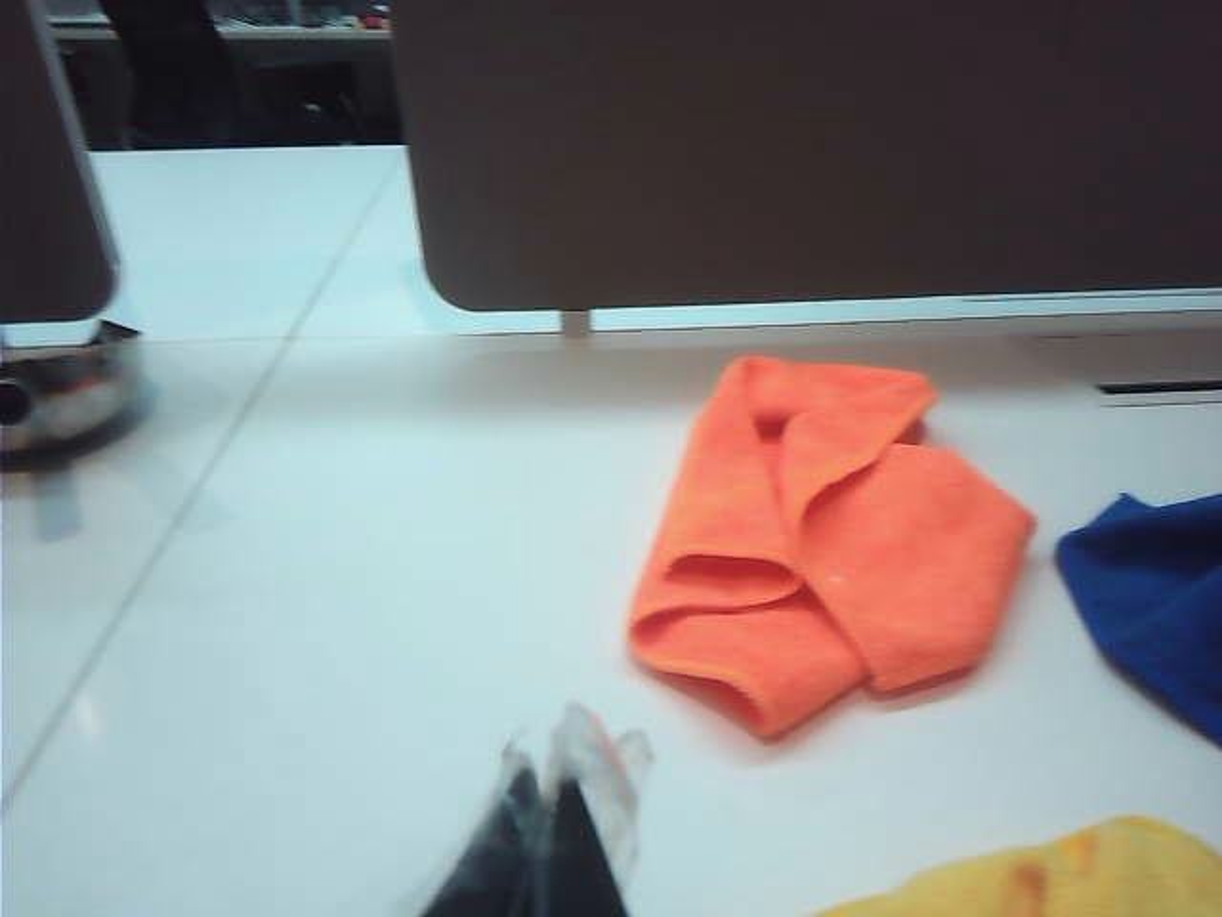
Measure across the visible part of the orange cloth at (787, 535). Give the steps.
Physical size ≈ 14.5 cm
Opposite edges: (673, 494), (1000, 612)
Size in pixels = √((1000 − 673)² + (612 − 494)²) = 348 px
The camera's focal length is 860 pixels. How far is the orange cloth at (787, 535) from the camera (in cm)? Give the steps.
Distance from the camera = focal length × physical size ÷ size in pixels = 860 × 14.5 ÷ 348 = 35.8 cm
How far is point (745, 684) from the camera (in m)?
0.289
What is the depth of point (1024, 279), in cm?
62.9
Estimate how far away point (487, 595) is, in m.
0.366
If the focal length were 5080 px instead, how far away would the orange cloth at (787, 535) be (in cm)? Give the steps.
Distance from the camera = focal length × physical size ÷ size in pixels = 5080 × 14.5 ÷ 348 = 211.7 cm
